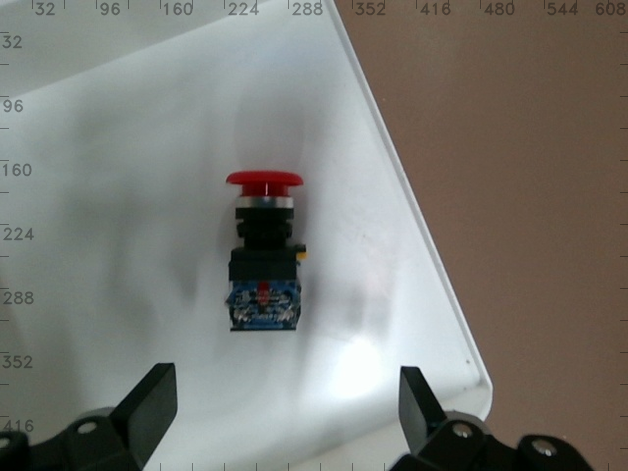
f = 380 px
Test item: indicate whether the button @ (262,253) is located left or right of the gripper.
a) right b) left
b

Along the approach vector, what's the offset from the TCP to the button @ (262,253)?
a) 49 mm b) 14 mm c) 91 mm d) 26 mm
d

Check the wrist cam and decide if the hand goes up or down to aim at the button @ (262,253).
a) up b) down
a

